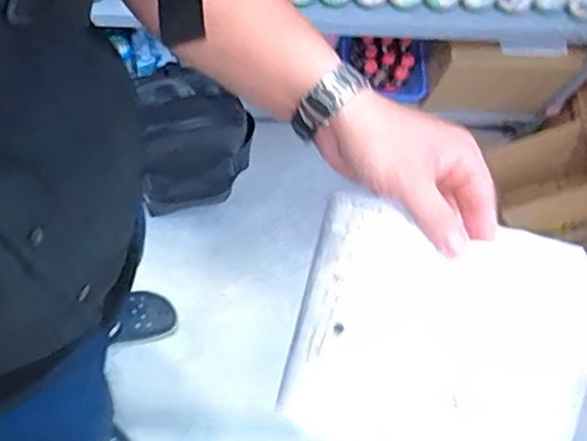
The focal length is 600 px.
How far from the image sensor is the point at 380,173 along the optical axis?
15.25 inches

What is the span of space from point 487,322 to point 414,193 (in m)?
0.09

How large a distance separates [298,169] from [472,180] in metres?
1.07

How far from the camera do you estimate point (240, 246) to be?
143.5 cm

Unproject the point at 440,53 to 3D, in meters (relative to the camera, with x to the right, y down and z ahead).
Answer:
(0.297, -0.358, 1.340)

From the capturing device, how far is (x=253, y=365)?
133.4 centimetres

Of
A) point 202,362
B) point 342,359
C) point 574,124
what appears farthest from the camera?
point 574,124

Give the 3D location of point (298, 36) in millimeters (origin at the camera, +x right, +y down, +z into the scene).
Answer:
(0, -122, 399)

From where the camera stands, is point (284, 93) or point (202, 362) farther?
point (202, 362)

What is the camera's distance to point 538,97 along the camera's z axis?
5.053 ft

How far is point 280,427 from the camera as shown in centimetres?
129.1

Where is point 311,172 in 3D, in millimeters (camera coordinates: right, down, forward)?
(30, -117, 1458)

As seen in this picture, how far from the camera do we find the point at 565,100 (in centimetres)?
148.3

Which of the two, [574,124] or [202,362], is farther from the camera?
[574,124]

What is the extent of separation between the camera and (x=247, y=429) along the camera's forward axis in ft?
4.21

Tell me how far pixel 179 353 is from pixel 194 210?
346 millimetres

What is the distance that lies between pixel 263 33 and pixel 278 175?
3.525 feet

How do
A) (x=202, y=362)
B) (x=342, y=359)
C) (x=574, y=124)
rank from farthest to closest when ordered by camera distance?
(x=574, y=124)
(x=202, y=362)
(x=342, y=359)

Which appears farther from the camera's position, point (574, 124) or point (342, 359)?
point (574, 124)

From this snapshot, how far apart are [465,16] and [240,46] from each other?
0.96 m

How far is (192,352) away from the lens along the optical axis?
4.390ft

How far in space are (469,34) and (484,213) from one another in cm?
99.9

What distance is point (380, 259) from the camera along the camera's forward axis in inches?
16.08
